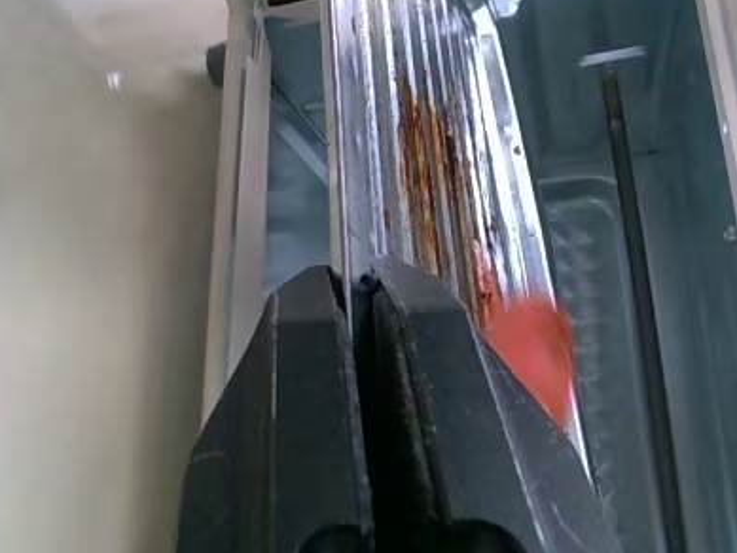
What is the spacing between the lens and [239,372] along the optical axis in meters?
0.07

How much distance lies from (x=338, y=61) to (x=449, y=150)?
7.5 cm

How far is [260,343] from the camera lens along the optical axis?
2.87 inches

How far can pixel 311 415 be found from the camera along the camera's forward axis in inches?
2.56

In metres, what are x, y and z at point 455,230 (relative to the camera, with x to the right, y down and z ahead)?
(0.019, -0.010, 0.163)

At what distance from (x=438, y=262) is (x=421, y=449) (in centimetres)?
8.6

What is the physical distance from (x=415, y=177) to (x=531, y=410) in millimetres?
74

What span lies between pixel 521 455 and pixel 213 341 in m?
0.17

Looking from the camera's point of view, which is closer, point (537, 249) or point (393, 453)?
point (393, 453)

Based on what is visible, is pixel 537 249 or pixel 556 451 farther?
pixel 537 249

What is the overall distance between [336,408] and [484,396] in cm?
1.3

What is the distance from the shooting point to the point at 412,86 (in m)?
0.15

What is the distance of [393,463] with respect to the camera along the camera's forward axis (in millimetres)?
69

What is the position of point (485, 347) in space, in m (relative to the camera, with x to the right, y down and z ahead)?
(0.011, 0.007, 0.076)

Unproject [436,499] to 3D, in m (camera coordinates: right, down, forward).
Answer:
(0.005, 0.017, 0.060)

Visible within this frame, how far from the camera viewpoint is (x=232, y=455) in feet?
0.21

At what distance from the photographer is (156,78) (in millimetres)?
286

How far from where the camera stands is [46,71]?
8.78 inches

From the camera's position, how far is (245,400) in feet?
0.22
